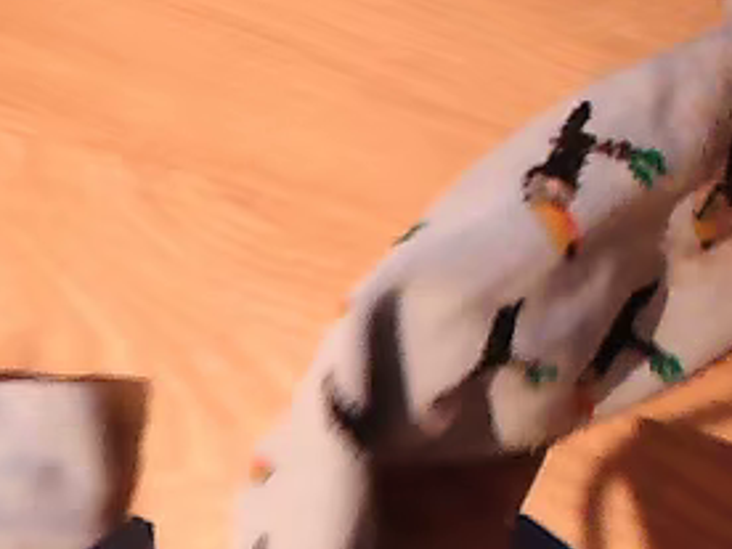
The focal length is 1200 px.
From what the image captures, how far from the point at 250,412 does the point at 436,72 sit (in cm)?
8.6

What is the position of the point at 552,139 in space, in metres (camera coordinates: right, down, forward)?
(0.030, -0.022, 0.196)

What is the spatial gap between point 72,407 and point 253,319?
0.04 m

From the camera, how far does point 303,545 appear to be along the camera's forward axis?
19.8 centimetres

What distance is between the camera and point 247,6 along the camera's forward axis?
291mm

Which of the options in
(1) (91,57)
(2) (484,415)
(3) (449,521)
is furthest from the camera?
(1) (91,57)

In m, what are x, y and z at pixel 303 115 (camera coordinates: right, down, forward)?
(-0.014, -0.037, 0.278)

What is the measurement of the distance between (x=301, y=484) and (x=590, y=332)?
55mm

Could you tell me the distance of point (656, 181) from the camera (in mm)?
191

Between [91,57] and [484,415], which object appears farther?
[91,57]

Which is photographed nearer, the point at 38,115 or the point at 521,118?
the point at 521,118

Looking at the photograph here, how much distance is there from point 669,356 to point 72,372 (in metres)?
0.14

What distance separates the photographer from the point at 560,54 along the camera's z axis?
0.26 meters

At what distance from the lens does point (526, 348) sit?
0.19m

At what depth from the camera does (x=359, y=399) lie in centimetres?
18.7

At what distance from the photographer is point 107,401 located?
0.899ft

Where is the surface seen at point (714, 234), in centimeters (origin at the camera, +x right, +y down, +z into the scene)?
(6.1, -0.7, 21.4)

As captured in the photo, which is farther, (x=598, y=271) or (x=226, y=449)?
(x=226, y=449)

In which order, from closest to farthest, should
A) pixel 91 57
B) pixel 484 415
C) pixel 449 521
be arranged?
1. pixel 484 415
2. pixel 449 521
3. pixel 91 57

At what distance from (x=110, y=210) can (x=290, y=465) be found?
107 mm

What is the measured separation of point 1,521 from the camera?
0.26 meters

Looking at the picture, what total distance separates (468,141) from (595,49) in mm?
33

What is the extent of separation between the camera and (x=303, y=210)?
27.2 cm
